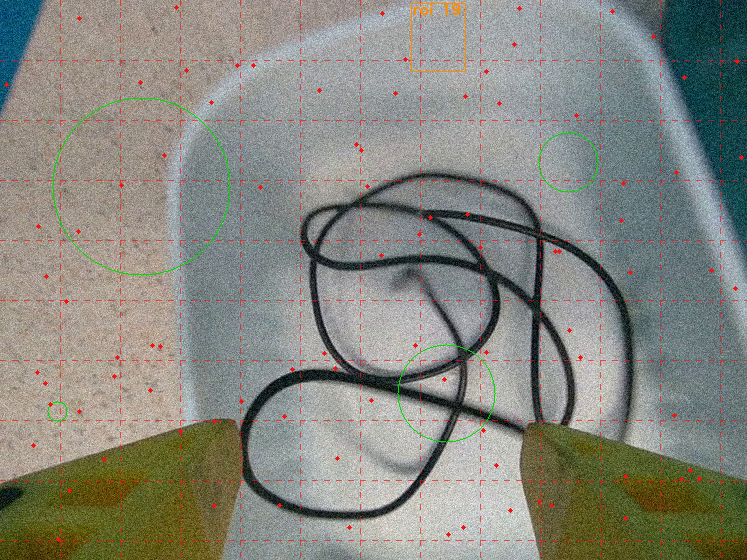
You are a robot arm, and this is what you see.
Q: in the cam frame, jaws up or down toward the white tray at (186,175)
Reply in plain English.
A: Shift up.
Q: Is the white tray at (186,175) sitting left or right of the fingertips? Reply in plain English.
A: The white tray at (186,175)? left.
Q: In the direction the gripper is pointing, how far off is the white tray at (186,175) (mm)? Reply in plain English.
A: 92 mm ahead.
